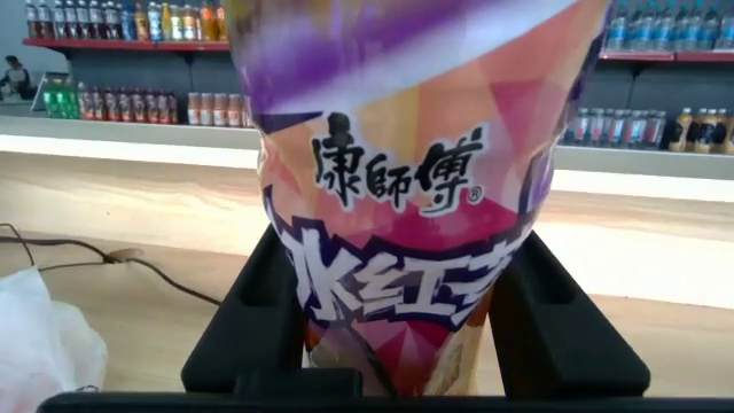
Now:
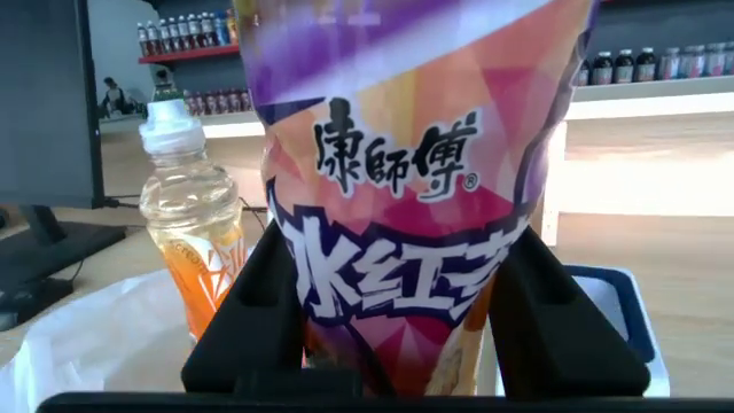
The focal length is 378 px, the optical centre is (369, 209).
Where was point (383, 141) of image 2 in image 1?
moved
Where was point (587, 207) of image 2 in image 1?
hidden
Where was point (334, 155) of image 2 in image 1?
moved
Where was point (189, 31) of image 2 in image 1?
[90, 19]
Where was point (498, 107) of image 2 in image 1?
on the gripper
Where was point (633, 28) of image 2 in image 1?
hidden
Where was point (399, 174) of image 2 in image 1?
moved
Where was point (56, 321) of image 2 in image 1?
out of view
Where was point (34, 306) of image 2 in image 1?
out of view
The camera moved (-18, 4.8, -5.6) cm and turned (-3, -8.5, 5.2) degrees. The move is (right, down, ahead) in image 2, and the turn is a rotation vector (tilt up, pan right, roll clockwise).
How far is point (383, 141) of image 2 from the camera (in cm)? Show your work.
In image 1: it moved, so can't triangulate
Depth ≈ 5.7 cm
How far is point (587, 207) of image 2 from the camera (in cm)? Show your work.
In image 1: hidden, so can't triangulate
Depth ≈ 54.7 cm
